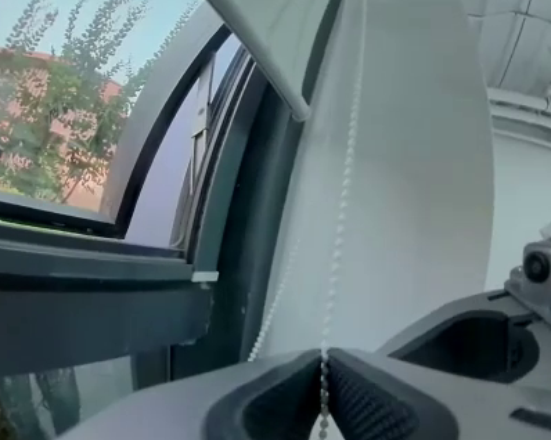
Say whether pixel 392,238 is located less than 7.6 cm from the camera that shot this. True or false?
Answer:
False.
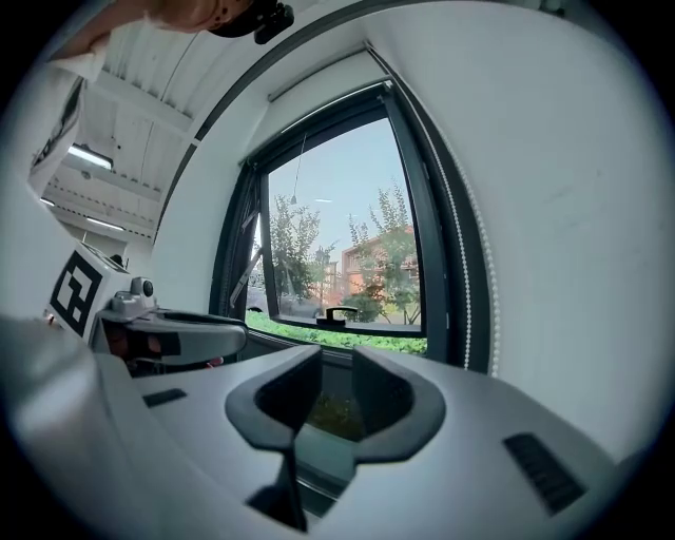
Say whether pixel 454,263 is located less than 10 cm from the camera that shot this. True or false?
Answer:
False.
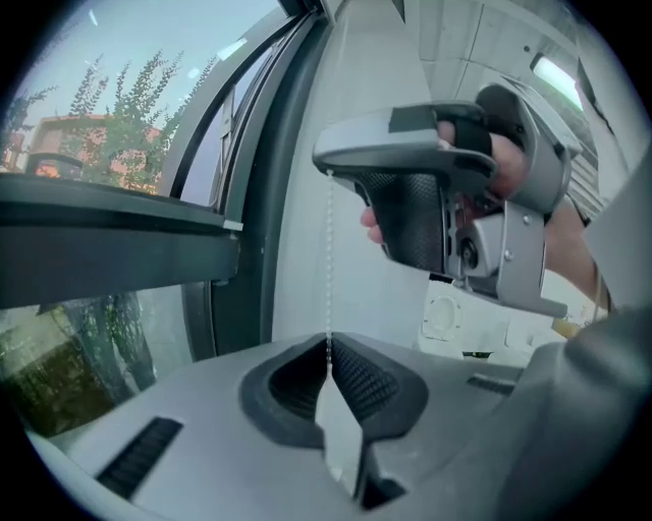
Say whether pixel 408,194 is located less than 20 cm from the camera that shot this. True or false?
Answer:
True.
